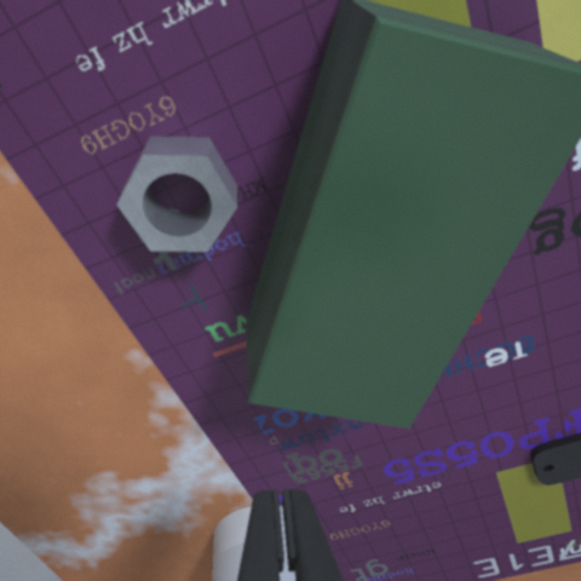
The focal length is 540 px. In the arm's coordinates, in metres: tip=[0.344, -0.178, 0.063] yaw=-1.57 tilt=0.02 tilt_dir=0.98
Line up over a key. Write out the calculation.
Key: at (570, 458)
Spot straight below the gripper: (272, 402)
Error right in the image ≈ 0.115 m
Error up in the image ≈ -0.062 m
Image right, in the arm's axes = (cos(yaw), sin(yaw)) = (cos(-1.57), sin(-1.57)) = (0.001, -1.000)
Image up, in the arm's axes = (-sin(yaw), cos(yaw)) = (1.000, 0.001)
Move = error right * image right + error up * image up = 0.115 * (0.001, -1.000) + (-0.062) * (1.000, 0.001) = (-0.062, -0.115) m
New position = tip + move = (0.344, -0.178) + (-0.062, -0.115) = (0.282, -0.293) m
Length of the move = sqrt((-0.062)^2 + (-0.115)^2) = 0.131 m
Lined up already (within 0.02 m)? 0.131 >= 0.02, so no
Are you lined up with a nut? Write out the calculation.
Nut: at (171, 223)
Spot straight below the gripper: (272, 402)
Error right in the image ≈ -0.026 m
Error up in the image ≈ 0.037 m
Image right, in the arm's axes = (cos(yaw), sin(yaw)) = (cos(-1.57), sin(-1.57)) = (0.001, -1.000)
Image up, in the arm's axes = (-sin(yaw), cos(yaw)) = (1.000, 0.001)
Move = error right * image right + error up * image up = -0.026 * (0.001, -1.000) + 0.037 * (1.000, 0.001) = (0.037, 0.026) m
New position = tip + move = (0.344, -0.178) + (0.037, 0.026) = (0.381, -0.152) m
Length of the move = sqrt(0.037^2 + 0.026^2) = 0.045 m
Lined up (within 0.02 m)? 0.045 >= 0.02, so no
